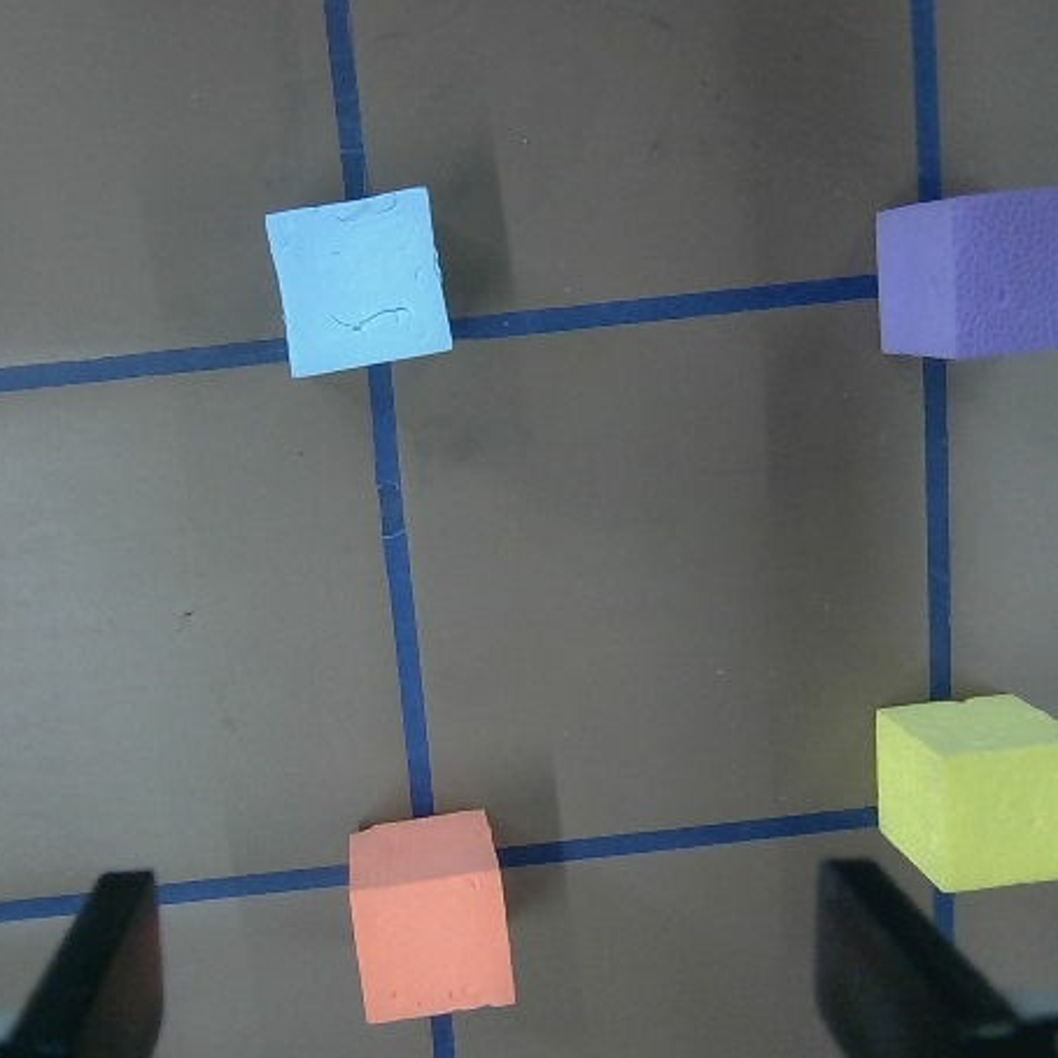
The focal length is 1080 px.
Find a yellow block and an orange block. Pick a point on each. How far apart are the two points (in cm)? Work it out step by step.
Yellow block: pixel (982, 793), depth: about 43.1 cm
Orange block: pixel (427, 914), depth: about 43.2 cm
Gap across the image: about 22.6 cm
Depth gap = 43.2 - 43.1 = 0.1 cm
Total distance = sqrt(gap across the image^2 + depth gap^2) = sqrt(22.6^2 + 0.1^2) = 22.6 cm
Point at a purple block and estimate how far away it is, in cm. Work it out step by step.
Location: (996, 276)
Opposite edges: (991, 191), (1004, 354)
Span in pixels = sqrt((1004 - 991)^2 + (354 - 191)^2) = 164 px
Physical span: about 5.9 cm
Distance from the camera = focal length * physical span / span in pixels = 1080 * 5.9 / 164 = 38.9 cm
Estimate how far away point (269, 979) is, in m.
0.500
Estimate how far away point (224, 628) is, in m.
0.474
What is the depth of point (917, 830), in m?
0.457
